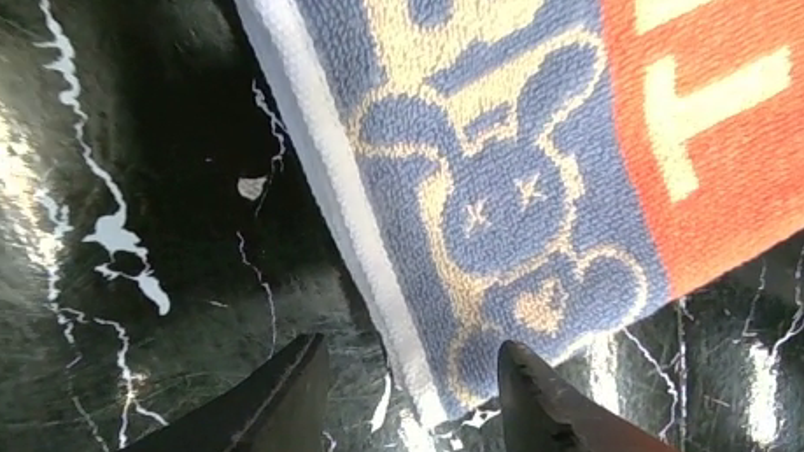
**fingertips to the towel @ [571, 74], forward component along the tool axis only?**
about 4.6 centimetres

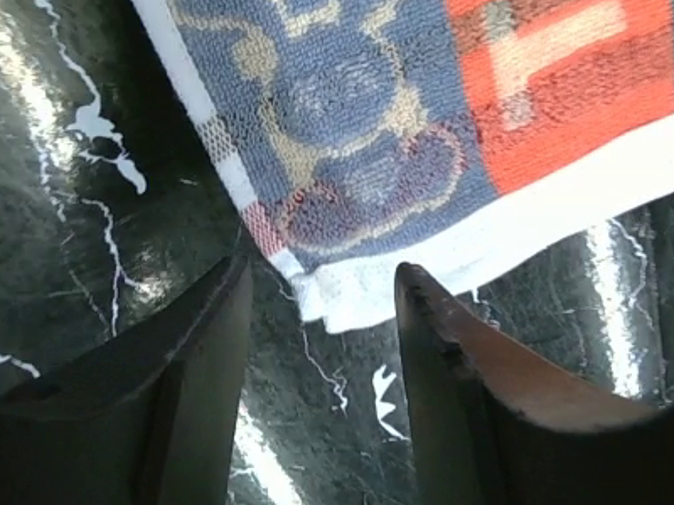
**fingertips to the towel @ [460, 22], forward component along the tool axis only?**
about 5.6 centimetres

